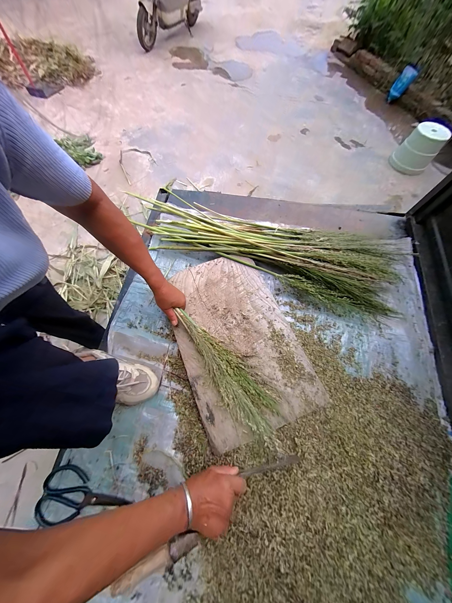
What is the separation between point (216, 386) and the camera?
0.478 metres

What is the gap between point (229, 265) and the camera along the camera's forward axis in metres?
0.614

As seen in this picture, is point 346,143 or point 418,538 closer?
point 418,538

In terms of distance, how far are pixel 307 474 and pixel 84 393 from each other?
477 mm

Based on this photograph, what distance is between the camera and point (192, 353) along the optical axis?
1.677ft

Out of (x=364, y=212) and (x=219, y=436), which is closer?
(x=219, y=436)

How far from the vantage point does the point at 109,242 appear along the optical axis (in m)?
0.389

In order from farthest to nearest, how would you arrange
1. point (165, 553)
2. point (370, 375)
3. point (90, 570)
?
point (370, 375) → point (165, 553) → point (90, 570)

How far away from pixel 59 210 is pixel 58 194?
2.88 inches

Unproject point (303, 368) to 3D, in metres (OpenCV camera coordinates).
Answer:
(0.199, 0.173, 0.497)

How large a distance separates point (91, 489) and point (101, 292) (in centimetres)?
92.5

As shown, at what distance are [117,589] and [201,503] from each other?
0.145 m

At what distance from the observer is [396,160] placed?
189.8cm

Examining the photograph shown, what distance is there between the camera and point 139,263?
1.371 feet

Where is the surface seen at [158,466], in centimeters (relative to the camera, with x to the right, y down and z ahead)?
(-16.0, 39.3, 46.0)

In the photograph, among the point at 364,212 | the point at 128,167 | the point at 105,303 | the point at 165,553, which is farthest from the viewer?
the point at 128,167

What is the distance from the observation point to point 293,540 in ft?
1.237

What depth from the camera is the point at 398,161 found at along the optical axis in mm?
1902

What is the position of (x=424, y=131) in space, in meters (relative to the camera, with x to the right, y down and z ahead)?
(1.824, -1.558, 1.771)

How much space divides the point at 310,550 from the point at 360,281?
624 mm

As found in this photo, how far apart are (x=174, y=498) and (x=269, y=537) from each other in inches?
9.35

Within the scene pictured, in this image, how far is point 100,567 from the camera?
0.718 ft

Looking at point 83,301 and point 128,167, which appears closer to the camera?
point 83,301
